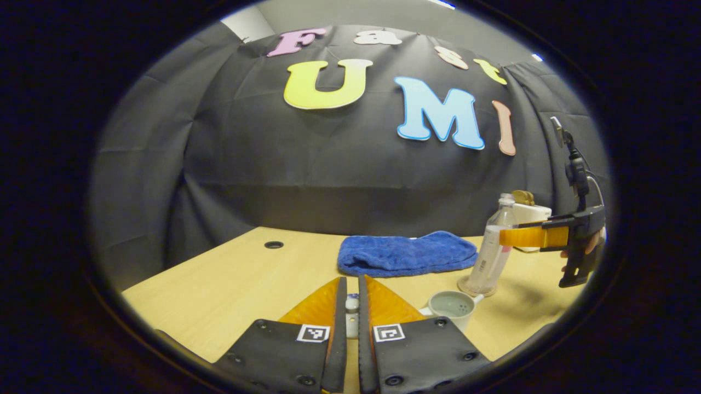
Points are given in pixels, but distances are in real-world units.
Measured point to point, the spot at pixel <314, 104> and the spot at pixel <321, 188> are 35 cm apart.
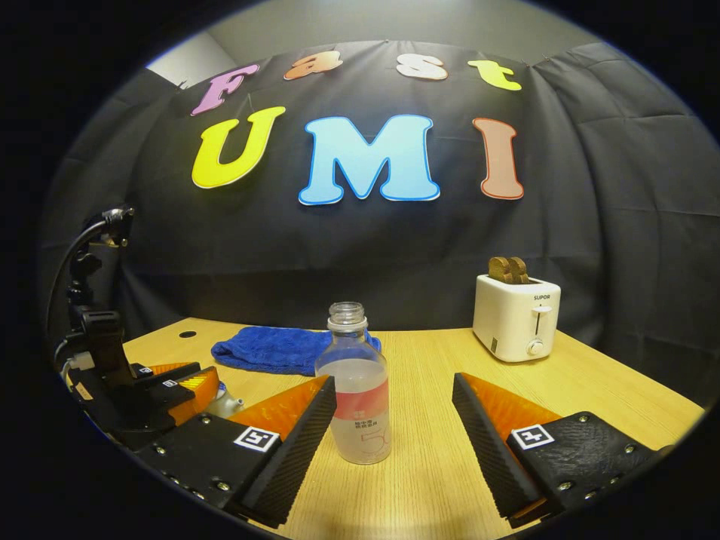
Measured point to point, the spot at pixel <389, 430> and the spot at pixel <375, 137> are 66 cm apart.
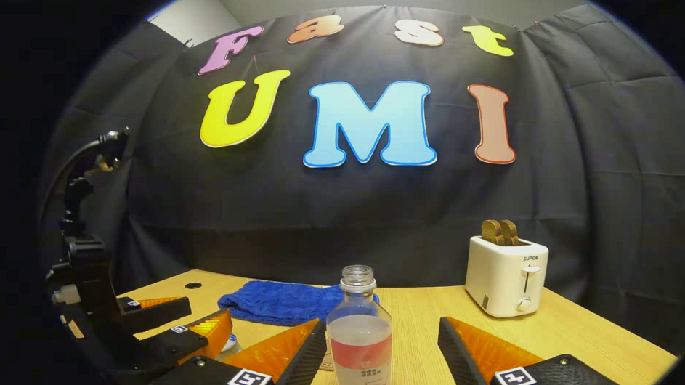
Measured point to point, the spot at pixel <450, 88> and the spot at pixel <338, 311> are 69 cm apart.
